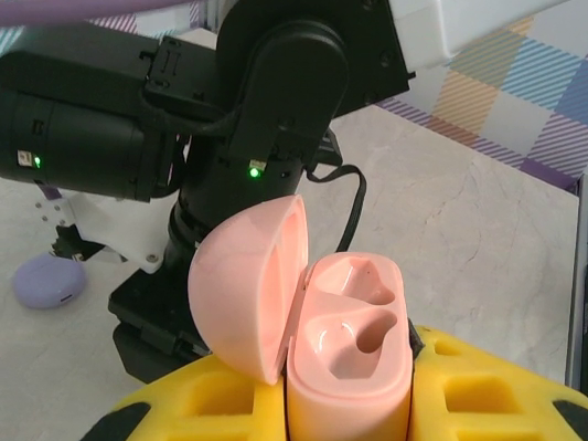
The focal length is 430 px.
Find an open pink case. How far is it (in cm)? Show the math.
Position in the image: (348, 349)
Endpoints: (231, 218), (406, 433)
Apparent size = sqrt((406 - 231)**2 + (433 - 218)**2) = 277 px
True size ~ 4.6 cm
Distance = focal length * true size / apparent size = 430 * 4.6 / 277 = 7.1 cm
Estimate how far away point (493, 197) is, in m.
0.594
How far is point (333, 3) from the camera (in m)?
0.144
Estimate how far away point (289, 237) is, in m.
0.086
